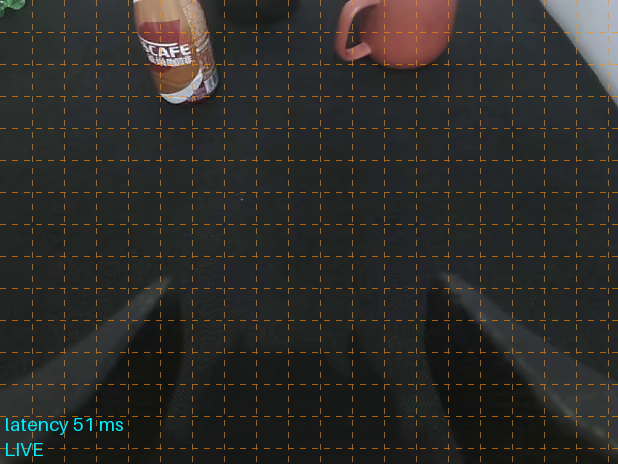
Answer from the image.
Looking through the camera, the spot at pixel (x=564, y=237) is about 29.0 cm away.
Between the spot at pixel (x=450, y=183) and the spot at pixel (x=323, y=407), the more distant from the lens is the spot at pixel (x=450, y=183).
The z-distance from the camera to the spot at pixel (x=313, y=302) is 26.5 cm.
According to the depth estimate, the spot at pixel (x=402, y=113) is 35.6 cm from the camera.
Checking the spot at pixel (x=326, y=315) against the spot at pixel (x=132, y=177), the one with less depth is the spot at pixel (x=326, y=315).
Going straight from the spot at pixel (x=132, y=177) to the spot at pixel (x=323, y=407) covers 19.6 cm.
